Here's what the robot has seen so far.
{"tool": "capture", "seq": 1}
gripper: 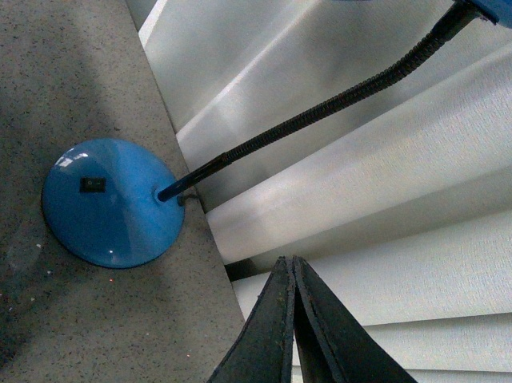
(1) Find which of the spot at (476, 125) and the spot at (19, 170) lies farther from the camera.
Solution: the spot at (19, 170)
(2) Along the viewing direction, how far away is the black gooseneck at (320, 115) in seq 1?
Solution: around 21.1 centimeters
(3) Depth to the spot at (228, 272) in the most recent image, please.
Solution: around 41.6 centimeters
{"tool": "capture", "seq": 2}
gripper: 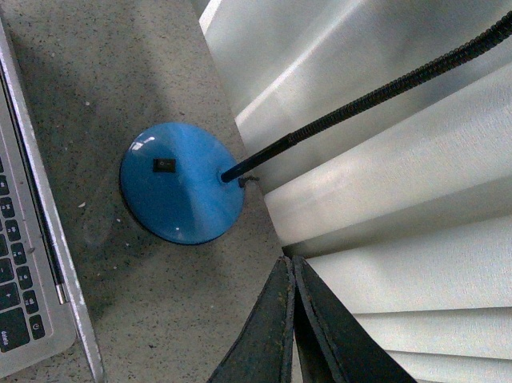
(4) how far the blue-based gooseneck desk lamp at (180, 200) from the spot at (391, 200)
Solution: around 20.1 centimeters
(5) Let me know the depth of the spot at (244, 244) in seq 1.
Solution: around 37.5 centimeters
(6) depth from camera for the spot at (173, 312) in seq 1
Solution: around 33.2 centimeters
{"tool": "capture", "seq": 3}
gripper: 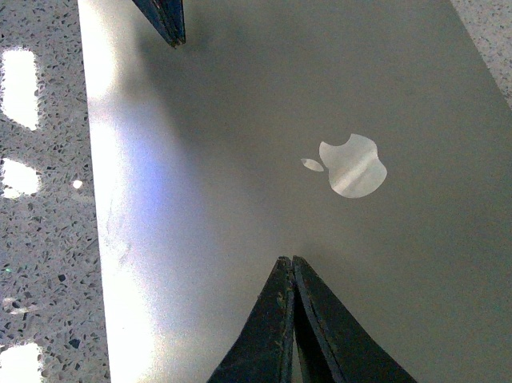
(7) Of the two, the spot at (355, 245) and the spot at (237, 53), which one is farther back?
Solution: the spot at (237, 53)
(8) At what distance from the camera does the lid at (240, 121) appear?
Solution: around 14.1 centimeters
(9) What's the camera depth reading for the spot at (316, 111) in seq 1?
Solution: around 21.0 centimeters
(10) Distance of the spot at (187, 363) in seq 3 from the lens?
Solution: around 10.6 centimeters
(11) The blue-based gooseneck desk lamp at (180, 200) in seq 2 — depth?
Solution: around 32.2 centimeters
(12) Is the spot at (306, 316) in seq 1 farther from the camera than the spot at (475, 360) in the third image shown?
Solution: nope
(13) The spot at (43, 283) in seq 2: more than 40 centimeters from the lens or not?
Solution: nope
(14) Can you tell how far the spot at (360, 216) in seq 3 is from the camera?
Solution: around 13.0 centimeters
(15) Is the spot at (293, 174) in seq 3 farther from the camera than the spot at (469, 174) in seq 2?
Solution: nope
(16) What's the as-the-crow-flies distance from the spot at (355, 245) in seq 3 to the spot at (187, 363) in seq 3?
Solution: around 7.4 centimeters
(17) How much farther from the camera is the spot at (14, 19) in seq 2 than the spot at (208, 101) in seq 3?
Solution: 16.5 centimeters
